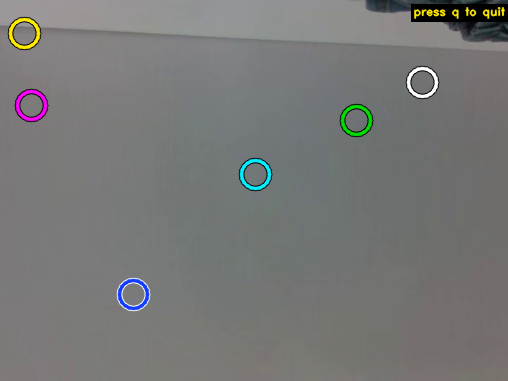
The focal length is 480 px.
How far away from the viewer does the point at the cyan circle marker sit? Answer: 47.8 cm
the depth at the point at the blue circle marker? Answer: 45.3 cm
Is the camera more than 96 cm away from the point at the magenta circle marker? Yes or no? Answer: no
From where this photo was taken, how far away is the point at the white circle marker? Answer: 50.7 cm
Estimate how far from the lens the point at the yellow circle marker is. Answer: 48.9 cm
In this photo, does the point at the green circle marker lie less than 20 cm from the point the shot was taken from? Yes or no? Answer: no
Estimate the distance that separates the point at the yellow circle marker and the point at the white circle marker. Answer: 41.1 cm
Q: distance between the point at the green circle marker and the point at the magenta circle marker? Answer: 32.6 cm
